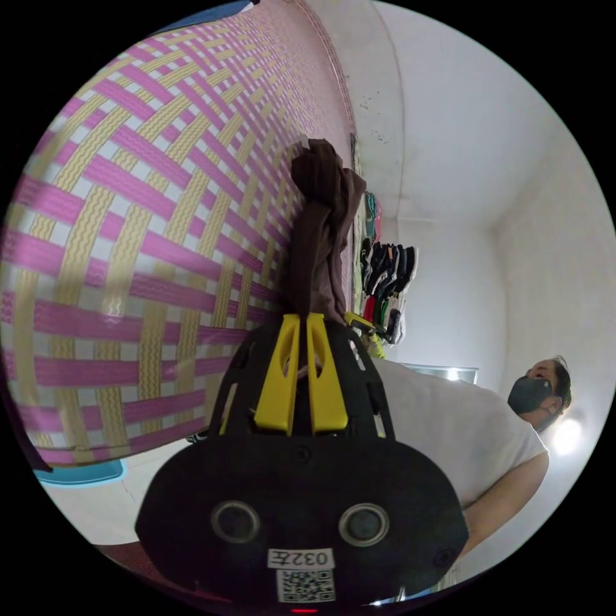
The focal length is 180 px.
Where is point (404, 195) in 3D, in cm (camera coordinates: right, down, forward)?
(137.9, -173.5, 207.4)

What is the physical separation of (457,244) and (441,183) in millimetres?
1117

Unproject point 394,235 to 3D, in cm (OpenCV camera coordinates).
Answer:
(139.5, -129.1, 260.5)

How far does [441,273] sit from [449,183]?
4.476 ft

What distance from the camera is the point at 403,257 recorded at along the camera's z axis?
4.562 feet

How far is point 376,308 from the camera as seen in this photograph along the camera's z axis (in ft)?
4.458

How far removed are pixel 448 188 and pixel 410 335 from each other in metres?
2.233

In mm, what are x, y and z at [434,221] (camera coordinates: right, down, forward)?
(2128, -1602, 2410)

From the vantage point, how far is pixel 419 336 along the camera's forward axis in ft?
7.944

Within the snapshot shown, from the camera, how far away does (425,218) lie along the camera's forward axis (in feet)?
7.947

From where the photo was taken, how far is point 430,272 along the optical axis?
241.1 cm

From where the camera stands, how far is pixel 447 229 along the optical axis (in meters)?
2.339

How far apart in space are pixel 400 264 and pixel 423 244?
1682 millimetres

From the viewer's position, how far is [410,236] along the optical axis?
253.3 cm

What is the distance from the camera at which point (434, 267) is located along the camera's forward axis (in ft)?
7.849

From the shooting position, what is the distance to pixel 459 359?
2.179 m

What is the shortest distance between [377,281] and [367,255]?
28.8 centimetres
